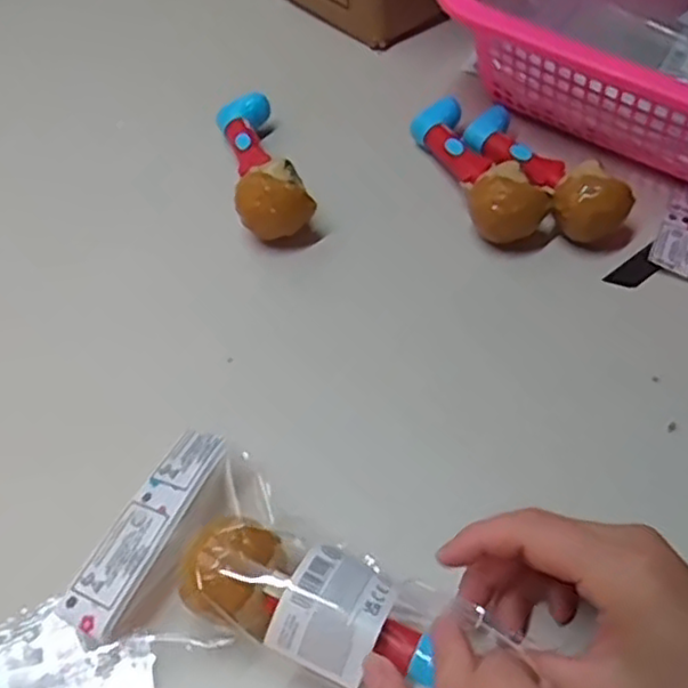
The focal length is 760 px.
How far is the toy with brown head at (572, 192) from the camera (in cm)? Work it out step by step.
Endpoints: (473, 120), (621, 228)
Physical size ≈ 11.8 cm
Size in pixels = sqrt((621 - 473)^2 + (228 - 120)^2) = 183 px
Depth = focal length * physical size / size in pixels = 760 * 11.8 / 183 = 49.0 cm
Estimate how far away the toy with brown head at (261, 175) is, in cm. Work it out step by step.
Endpoints: (227, 104), (290, 238)
Physical size ≈ 9.6 cm
Size in pixels = sqrt((290 - 227)^2 + (238 - 104)^2) = 148 px
Depth = focal length * physical size / size in pixels = 760 * 9.6 / 148 = 49.3 cm
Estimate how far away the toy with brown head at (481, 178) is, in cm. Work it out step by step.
Endpoints: (416, 115), (533, 234)
Physical size ≈ 10.8 cm
Size in pixels = sqrt((533 - 416)^2 + (234 - 115)^2) = 167 px
Depth = focal length * physical size / size in pixels = 760 * 10.8 / 167 = 49.1 cm
